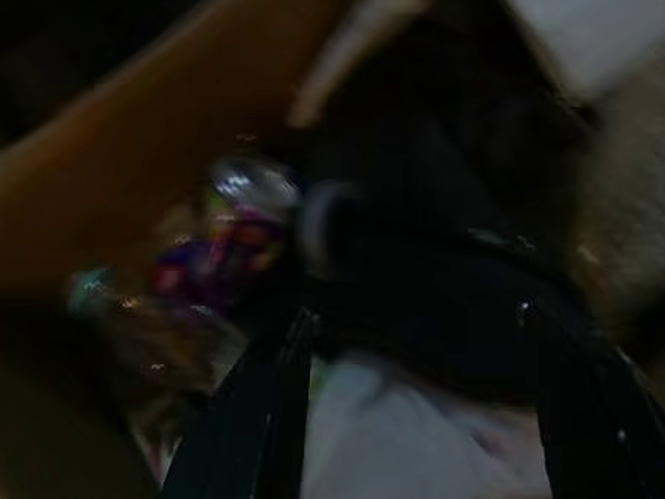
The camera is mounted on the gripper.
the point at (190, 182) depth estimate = 35.6 centimetres.
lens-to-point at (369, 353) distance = 26.7 centimetres.
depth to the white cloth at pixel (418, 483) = 22.8 centimetres.
